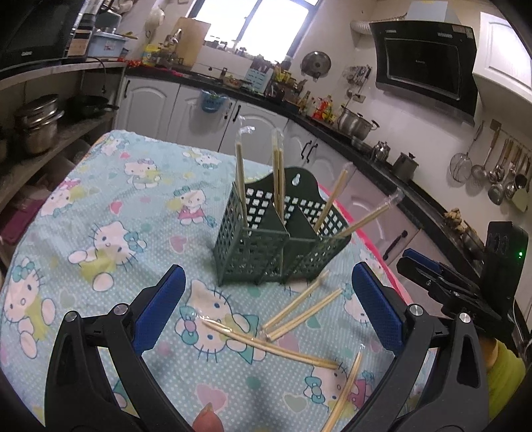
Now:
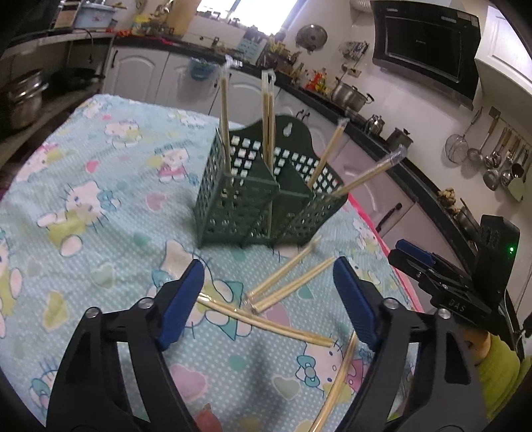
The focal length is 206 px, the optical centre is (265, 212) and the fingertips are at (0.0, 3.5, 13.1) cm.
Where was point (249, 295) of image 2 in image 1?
[264, 327]
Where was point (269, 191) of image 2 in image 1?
[281, 239]
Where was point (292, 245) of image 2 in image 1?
[302, 281]
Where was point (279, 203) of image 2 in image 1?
[289, 248]
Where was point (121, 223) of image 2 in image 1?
[148, 263]
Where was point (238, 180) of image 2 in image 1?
[255, 233]
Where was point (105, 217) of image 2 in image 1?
[134, 258]
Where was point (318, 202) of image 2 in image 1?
[324, 243]
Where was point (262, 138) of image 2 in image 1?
[273, 189]
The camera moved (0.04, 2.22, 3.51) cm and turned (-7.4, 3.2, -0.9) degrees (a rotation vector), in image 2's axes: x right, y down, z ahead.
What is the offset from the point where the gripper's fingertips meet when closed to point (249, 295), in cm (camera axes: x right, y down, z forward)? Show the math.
Match in image 1: (264, 327)
Lens distortion: too large to triangulate
Estimated depth ≈ 20.7 cm
Right of the camera ≈ -1.7 cm
Down from the camera ≈ 9.0 cm
From the fingertips = (right, down, depth) - fingertips = (-1.7, 9.0, 20.7) - (0.0, 3.5, 13.1) = (-1.7, 5.5, 7.6) cm
Between the fingers? no
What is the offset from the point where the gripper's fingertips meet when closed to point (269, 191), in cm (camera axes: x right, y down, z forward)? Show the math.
Match in image 1: (281, 239)
Lens distortion: small
With the camera's turn undone = (281, 239) rotated by (7.4, -3.2, 0.9) degrees = (269, 212)
Disparity in y = 212 - 191 = 21 px
Pixels from centre = 212 - 212 = 0 px
Depth = (focal length × move down - pixels from centre × move ahead) / disparity = (206 × 2.22 - 0 × 3.51) / 21 = (457.32 - 0) / 21 = 457.32 / 21 = 21.8 cm
Right of the camera = (x - centre x) × depth / focal length = (269 - 265) × 21.8 / 206 = 0.4 cm
Down from the camera = (y - centre y) × depth / focal length = (191 - 212) × 21.8 / 206 = -2.2 cm
From the fingertips = (right, down, depth) - fingertips = (0.4, -2.2, 21.8) - (0.0, 3.5, 13.1) = (0.4, -5.7, 8.7) cm
Between the fingers? no
